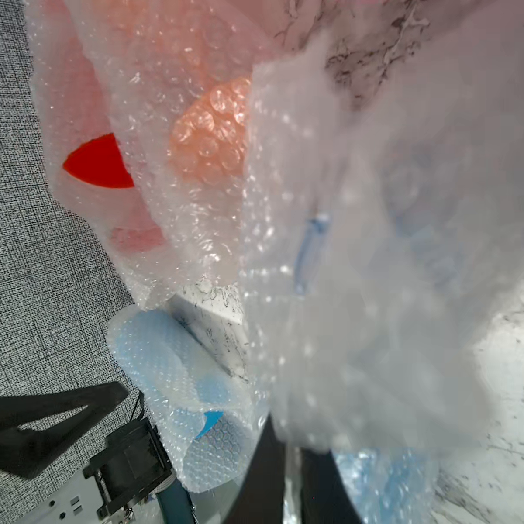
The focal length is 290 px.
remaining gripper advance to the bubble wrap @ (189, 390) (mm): 144
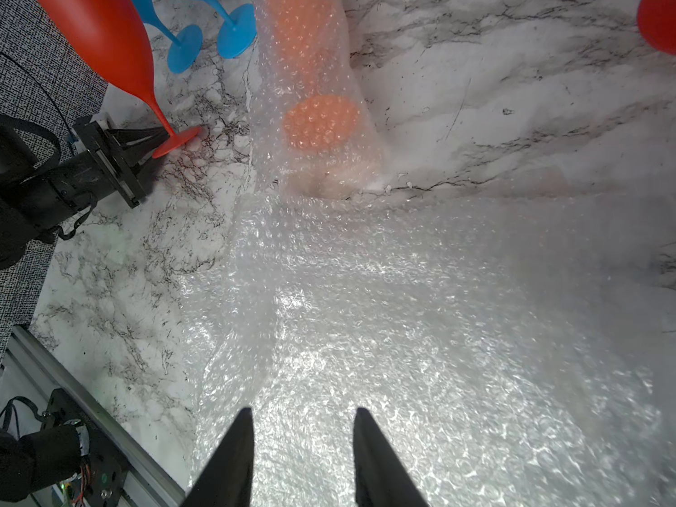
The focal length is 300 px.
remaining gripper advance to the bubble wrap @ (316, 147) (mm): 203
